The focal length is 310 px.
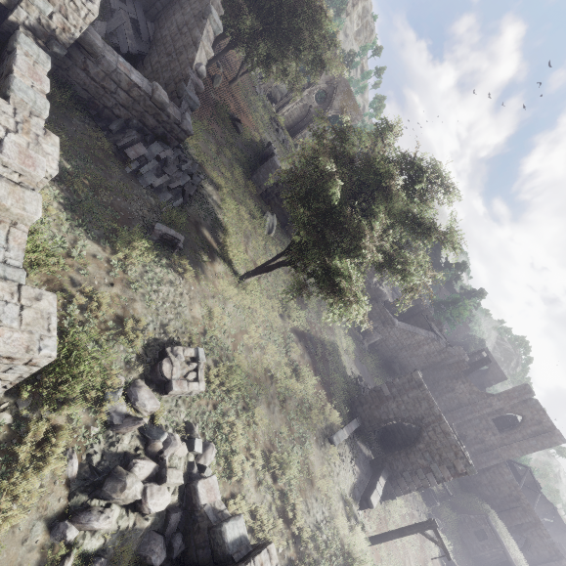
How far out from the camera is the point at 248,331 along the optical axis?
567 inches

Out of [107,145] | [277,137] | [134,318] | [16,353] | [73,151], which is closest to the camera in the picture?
[16,353]

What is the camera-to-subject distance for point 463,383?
3582cm

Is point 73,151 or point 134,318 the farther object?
point 73,151

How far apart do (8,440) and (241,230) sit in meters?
14.9

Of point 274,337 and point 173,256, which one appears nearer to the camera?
point 173,256

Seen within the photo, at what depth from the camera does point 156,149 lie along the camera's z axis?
42.1ft

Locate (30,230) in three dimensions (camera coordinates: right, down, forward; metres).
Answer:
(-5.93, -1.23, 7.21)

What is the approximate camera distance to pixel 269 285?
1854 cm

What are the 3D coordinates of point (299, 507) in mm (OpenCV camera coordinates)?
(594, 8230, 11163)

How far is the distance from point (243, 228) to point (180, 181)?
554 centimetres

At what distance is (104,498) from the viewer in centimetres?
590

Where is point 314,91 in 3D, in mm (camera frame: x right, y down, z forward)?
(4029, -25115, 42236)

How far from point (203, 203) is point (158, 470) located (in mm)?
12034

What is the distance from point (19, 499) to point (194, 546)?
399 centimetres

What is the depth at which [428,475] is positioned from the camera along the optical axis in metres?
18.0

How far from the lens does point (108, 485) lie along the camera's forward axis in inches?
237

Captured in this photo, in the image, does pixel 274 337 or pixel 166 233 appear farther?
pixel 274 337

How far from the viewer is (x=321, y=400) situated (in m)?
16.1

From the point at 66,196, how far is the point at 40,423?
20.4 feet

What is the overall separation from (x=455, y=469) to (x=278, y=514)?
12.5 meters

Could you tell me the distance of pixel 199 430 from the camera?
9.13m

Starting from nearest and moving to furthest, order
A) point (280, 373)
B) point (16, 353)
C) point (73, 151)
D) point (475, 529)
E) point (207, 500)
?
point (16, 353), point (207, 500), point (73, 151), point (280, 373), point (475, 529)
